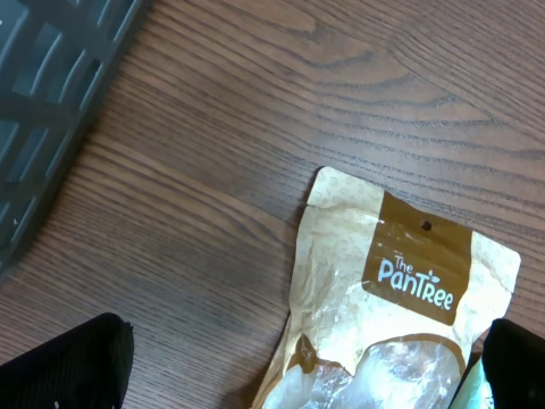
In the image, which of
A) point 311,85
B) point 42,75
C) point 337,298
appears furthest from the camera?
point 311,85

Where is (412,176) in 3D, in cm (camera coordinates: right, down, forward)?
(9.2, -1.8, 23.5)

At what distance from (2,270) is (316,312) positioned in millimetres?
182

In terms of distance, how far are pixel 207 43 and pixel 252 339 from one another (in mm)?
189

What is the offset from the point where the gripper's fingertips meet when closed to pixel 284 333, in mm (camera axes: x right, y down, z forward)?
(1, 48, 139)

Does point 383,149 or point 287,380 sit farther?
point 383,149

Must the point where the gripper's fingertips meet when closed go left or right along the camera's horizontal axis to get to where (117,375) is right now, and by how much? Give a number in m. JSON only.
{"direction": "left", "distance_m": 0.046}

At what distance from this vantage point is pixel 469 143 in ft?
0.77

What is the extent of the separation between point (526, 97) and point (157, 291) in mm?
274

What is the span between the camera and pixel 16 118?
6.26 inches

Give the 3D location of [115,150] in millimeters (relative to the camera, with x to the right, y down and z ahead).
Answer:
(-95, -33, 233)

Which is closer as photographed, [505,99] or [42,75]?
[42,75]

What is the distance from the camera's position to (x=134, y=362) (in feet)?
0.80

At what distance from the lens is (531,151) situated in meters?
0.23

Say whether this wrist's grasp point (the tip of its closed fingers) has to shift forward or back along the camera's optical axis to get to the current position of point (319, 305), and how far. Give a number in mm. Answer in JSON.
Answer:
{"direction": "forward", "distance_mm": 112}

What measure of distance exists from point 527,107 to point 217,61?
0.674 ft

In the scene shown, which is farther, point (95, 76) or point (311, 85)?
point (311, 85)

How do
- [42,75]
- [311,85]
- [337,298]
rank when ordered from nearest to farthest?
[42,75] < [337,298] < [311,85]

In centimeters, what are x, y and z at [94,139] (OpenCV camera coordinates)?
(-10.7, -4.0, 23.2)

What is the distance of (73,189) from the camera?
23.4cm

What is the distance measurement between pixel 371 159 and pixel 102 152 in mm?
167

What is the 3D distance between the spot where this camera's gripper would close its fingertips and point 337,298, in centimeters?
11.6

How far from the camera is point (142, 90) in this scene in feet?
0.75

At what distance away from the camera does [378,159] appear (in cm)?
23.4

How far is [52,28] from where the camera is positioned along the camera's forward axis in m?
0.15

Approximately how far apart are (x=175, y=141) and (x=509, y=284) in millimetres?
239

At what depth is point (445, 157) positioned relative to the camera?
0.23m
